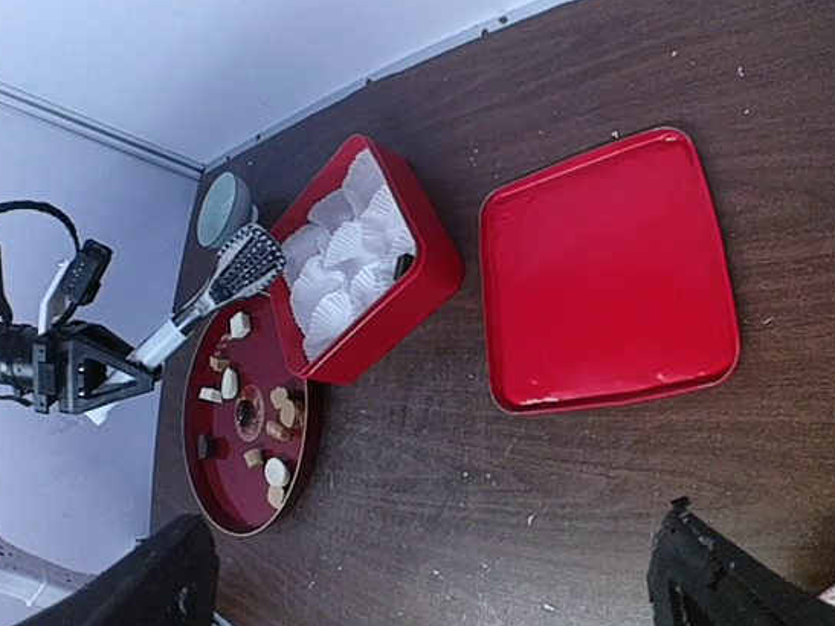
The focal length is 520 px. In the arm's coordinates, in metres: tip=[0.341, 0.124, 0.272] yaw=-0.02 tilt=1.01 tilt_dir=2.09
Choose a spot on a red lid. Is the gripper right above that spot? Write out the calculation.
Red lid: at (608, 290)
Where the gripper would land: (694, 481)
Offset right in the picture ≈ -0.043 m
Offset up in the picture ≈ 0.137 m
Picture right, in the arm's axes = (cos(yaw), sin(yaw)) = (cos(-0.02), sin(-0.02)) = (1.000, -0.020)
Picture up, in the arm's axes = (-sin(yaw), cos(yaw)) = (0.020, 1.000)
Move = offset right × picture right + offset up × picture up = -0.043 × (1.000, -0.020) + 0.137 × (0.020, 1.000) = (-0.040, 0.138) m
Goal = tip + move = (0.341, 0.124) + (-0.040, 0.138) = (0.301, 0.262) m
Length of the move = √((-0.040)² + 0.138²) = 0.144 m
Lined up (within 0.02 m)? 0.144 ≥ 0.02, so no
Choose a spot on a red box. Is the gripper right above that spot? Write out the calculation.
Red box: at (435, 275)
Where the gripper would land: (694, 481)
Offset right in the picture ≈ -0.172 m
Offset up in the picture ≈ 0.176 m
Picture right, in the arm's axes = (cos(yaw), sin(yaw)) = (cos(-0.02), sin(-0.02)) = (1.000, -0.020)
Picture up, in the arm's axes = (-sin(yaw), cos(yaw)) = (0.020, 1.000)
Move = offset right × picture right + offset up × picture up = -0.172 × (1.000, -0.020) + 0.176 × (0.020, 1.000) = (-0.168, 0.179) m
Goal = tip + move = (0.341, 0.124) + (-0.168, 0.179) = (0.173, 0.303) m
Length of the move = √((-0.168)² + 0.179²) = 0.245 m
Lined up (within 0.02 m)? 0.245 ≥ 0.02, so no
